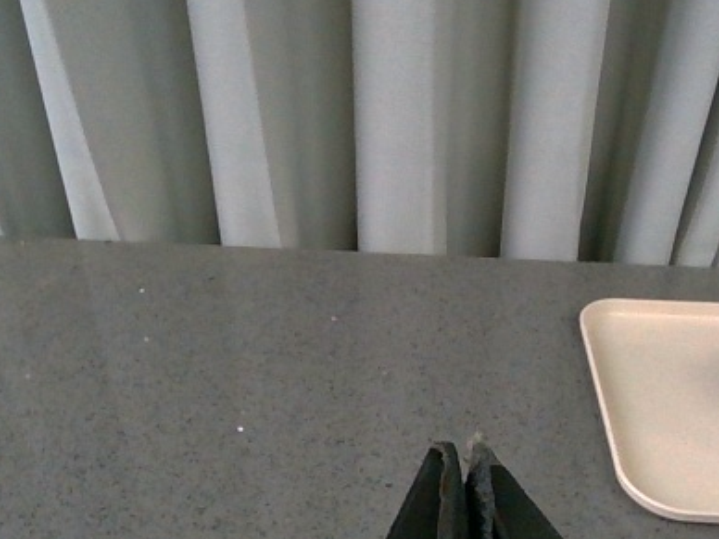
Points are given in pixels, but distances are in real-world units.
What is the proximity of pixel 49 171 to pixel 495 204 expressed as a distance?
423 millimetres

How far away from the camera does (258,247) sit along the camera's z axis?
2.345 ft

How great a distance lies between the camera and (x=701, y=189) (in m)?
0.619

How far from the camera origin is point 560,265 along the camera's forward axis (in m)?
0.675

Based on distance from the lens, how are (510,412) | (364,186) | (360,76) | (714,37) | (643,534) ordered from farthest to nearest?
(364,186) > (360,76) > (714,37) > (510,412) > (643,534)

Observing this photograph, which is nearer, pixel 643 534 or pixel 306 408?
pixel 643 534

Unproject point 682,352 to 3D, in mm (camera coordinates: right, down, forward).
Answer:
(241, 62, 537)

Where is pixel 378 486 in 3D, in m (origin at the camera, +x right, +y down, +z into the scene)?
(0.011, 0.126, 0.423)

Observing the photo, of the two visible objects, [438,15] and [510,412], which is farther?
[438,15]

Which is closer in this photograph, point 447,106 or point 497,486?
point 497,486

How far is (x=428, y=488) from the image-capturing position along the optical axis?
86mm

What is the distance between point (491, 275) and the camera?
658 mm

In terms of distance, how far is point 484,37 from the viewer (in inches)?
23.87

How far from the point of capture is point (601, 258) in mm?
700

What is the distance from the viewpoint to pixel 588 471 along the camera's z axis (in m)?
0.428

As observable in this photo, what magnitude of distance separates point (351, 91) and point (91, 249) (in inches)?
11.35

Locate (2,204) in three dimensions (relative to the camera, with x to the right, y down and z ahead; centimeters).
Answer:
(-34.3, -6.2, 72.9)

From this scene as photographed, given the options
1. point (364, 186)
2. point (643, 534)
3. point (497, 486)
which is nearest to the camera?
point (497, 486)

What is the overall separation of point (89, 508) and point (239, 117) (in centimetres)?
34.5

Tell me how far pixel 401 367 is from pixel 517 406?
0.294 feet

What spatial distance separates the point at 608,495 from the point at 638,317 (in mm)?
209

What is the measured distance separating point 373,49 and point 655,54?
0.729ft

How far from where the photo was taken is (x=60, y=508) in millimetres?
414
